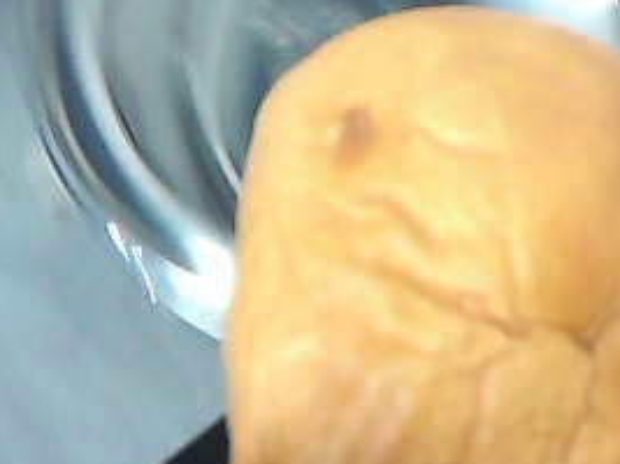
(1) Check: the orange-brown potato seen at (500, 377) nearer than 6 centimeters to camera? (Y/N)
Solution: N
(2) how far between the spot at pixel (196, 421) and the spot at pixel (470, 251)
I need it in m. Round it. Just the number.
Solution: 0.35
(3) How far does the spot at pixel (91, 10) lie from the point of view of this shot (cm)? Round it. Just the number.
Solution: 33
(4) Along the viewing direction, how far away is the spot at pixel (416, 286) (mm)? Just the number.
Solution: 92
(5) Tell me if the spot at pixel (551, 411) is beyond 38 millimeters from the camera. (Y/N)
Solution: Y
